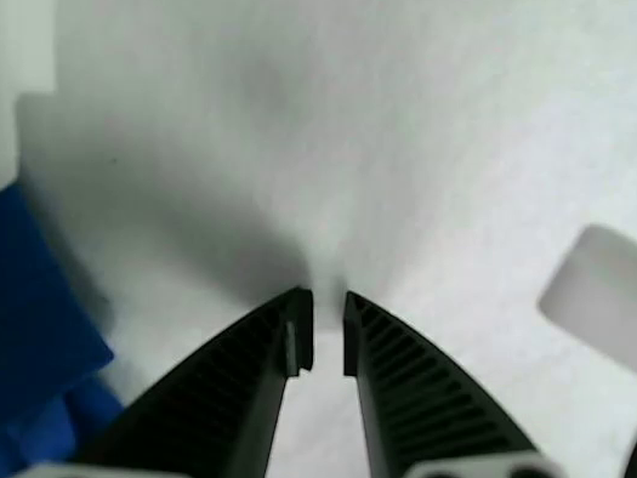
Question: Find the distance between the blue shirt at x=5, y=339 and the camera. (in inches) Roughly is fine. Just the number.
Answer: 5

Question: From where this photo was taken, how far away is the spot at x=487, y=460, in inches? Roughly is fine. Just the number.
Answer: 3

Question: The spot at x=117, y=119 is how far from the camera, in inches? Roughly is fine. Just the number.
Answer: 5

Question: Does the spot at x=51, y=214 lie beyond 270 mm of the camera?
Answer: no

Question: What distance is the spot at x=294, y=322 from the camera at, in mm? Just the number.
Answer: 117

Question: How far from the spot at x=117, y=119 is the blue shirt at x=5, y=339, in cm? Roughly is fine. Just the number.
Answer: 5

